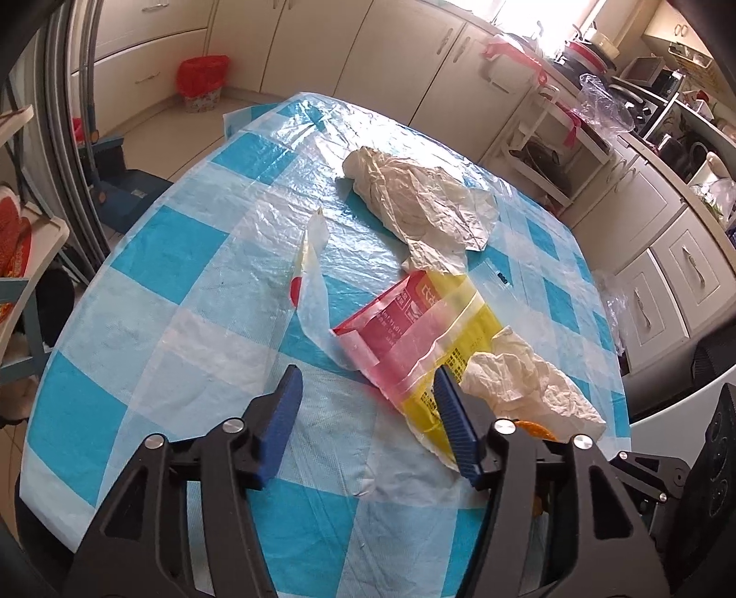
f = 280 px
[request] What distance separates the spot at [336, 143] from the camera? I need it in centimeters. Format: JSON
[reply] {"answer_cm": 25.1}
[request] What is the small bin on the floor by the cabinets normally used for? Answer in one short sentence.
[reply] It is normally used for holding rubbish.
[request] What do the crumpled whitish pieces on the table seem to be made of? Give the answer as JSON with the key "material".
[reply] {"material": "paper"}
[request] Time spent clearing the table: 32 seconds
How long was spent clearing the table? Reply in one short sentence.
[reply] Clearing the table took 32 seconds.
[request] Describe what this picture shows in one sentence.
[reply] A two-jawed gripper is over a table with a blue and white checked cover, where crumpled tissues and an opened wrapper lie, with kitchen cabinets and a cluttered counter behind.
